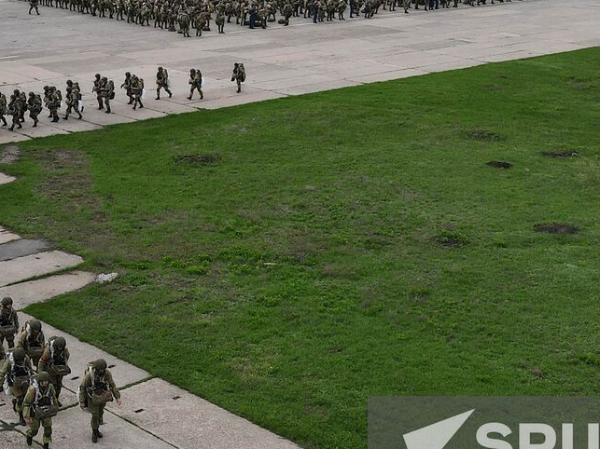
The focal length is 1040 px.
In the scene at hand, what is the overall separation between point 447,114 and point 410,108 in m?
1.19

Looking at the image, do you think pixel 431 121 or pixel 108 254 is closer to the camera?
pixel 108 254

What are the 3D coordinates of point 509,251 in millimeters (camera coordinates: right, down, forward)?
(3875, 490, 19188)

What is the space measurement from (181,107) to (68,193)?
8.52 meters

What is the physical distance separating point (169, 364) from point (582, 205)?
35.6 ft

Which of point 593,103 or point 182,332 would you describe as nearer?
point 182,332

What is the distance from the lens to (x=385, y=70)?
1444 inches

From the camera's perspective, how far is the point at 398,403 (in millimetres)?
13656

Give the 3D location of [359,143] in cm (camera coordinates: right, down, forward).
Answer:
(155, -209, 2675)

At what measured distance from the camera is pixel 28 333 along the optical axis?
13.2 m

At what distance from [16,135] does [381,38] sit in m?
19.9

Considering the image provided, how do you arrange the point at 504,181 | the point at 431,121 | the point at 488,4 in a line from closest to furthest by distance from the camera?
1. the point at 504,181
2. the point at 431,121
3. the point at 488,4

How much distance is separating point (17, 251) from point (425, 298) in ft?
25.4

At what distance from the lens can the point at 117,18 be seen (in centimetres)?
4741

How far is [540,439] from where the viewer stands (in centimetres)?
1286

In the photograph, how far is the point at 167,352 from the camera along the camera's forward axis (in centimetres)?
1527

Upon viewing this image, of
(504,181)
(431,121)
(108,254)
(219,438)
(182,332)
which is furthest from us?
(431,121)

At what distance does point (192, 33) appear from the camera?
144 ft

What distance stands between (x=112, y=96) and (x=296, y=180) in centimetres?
878

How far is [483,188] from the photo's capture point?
22987mm

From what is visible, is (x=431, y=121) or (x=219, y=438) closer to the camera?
(x=219, y=438)

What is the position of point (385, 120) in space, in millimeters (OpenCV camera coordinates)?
(2424, -2937, 29117)

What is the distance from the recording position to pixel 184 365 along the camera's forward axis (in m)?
14.9
